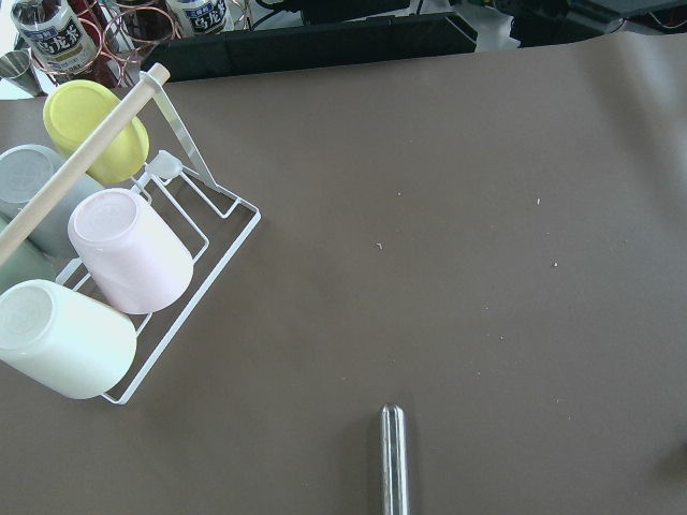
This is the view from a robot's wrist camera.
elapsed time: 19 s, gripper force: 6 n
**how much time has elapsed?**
19 seconds have elapsed.

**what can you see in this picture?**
there's a white rack with pastel cups and a wooden bar, some bottles in a copper wire holder, a metal rod and some black equipment on a brown surface.

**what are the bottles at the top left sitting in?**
a copper-coloured wire holder

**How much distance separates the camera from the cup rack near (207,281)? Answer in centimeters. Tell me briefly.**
About 49 centimeters.

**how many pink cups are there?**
there's one pink cup.

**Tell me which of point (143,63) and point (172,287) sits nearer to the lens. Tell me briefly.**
Point (172,287), I think.

